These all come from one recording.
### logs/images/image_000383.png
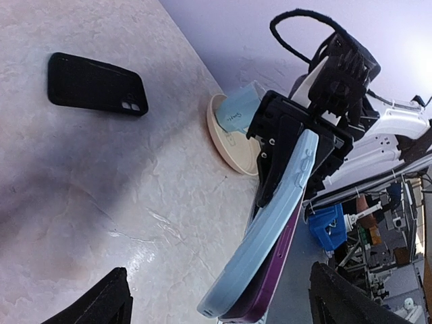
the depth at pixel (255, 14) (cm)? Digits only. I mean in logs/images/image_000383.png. 55.9
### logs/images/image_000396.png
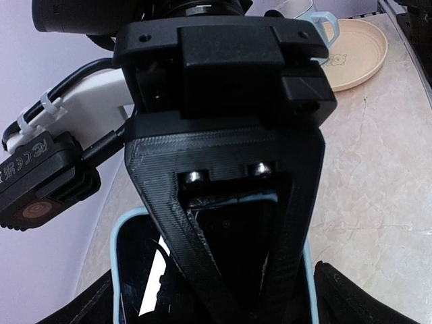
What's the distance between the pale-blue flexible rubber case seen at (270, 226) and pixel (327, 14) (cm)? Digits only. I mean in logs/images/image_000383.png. 63.2
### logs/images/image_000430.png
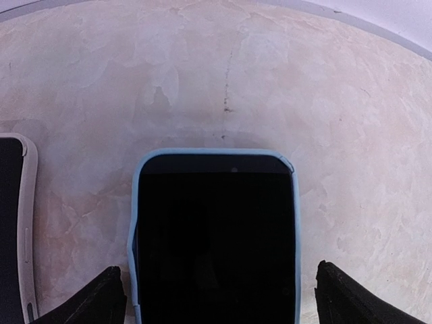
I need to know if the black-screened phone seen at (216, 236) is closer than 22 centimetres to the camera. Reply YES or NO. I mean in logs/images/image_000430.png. YES
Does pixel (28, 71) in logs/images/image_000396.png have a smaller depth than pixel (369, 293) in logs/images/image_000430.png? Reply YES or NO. NO
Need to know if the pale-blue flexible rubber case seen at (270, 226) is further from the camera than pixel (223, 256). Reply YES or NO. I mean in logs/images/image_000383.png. NO
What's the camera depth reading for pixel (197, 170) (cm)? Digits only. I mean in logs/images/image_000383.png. 39.7
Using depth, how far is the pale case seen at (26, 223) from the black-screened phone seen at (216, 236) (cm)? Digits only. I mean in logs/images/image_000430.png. 9.5
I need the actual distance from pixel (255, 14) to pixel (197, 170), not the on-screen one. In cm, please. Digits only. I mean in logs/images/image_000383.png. 47.0
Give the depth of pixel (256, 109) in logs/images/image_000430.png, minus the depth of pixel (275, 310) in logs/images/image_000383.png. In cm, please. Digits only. -28.8
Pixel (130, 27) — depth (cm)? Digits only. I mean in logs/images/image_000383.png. 38.7
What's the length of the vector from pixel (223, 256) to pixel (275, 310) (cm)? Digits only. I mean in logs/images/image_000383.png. 19.5
